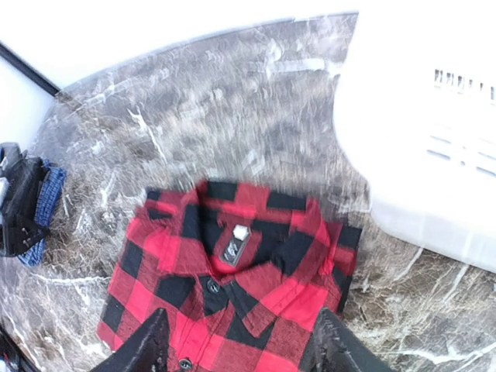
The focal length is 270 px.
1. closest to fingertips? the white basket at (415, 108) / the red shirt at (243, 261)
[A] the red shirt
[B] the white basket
[A]
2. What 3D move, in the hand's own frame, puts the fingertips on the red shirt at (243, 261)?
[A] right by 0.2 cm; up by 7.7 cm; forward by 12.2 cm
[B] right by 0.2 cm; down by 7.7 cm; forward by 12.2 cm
[B]
